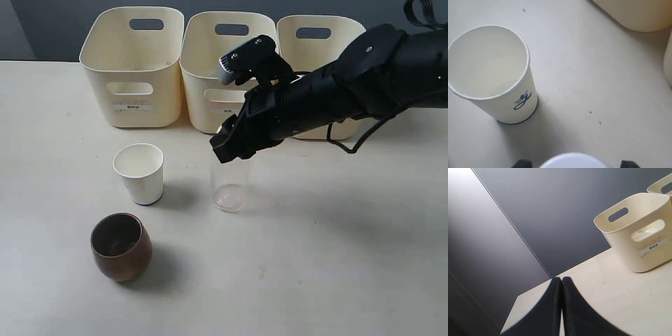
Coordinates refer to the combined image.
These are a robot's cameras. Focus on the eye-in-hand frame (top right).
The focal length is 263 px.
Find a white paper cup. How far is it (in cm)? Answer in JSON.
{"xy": [488, 73], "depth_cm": 28.3}
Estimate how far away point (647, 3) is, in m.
0.277
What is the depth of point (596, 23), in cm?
34.2
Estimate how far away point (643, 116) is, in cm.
28.5
